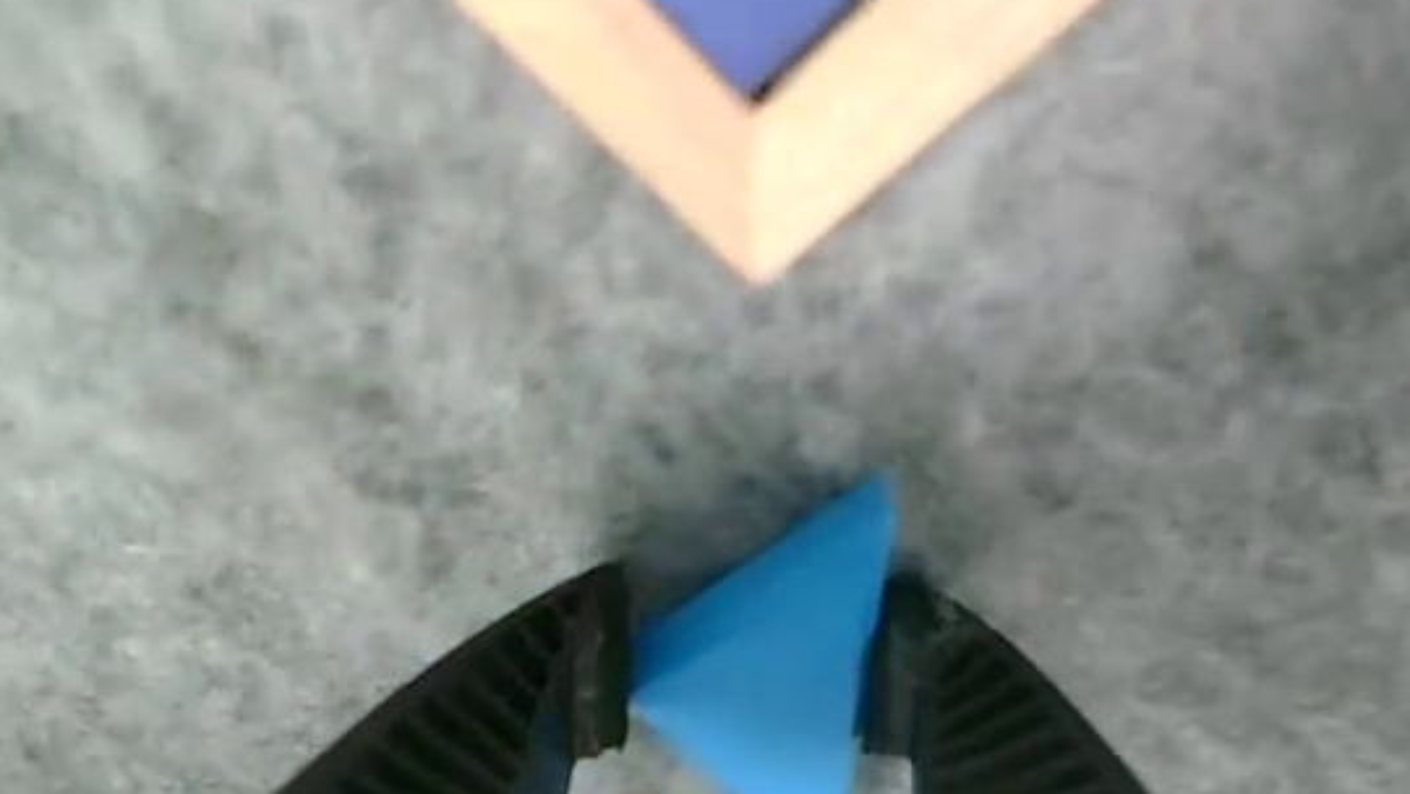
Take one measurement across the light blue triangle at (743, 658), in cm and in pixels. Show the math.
Physical size ≈ 2.3 cm
Opposite edges: (637, 642), (859, 677)
Apparent size = √((859 - 637)² + (677 - 642)²) = 225 px
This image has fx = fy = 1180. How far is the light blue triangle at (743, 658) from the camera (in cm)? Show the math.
Depth = focal length × physical size / apparent size = 1180 × 2.3 / 225 = 12.1 cm
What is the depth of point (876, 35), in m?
0.08
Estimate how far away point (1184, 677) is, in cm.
12.4
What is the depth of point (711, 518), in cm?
11.8
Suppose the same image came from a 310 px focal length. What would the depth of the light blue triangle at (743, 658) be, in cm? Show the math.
Depth = focal length × physical size / apparent size = 310 × 2.3 / 225 = 3.2 cm
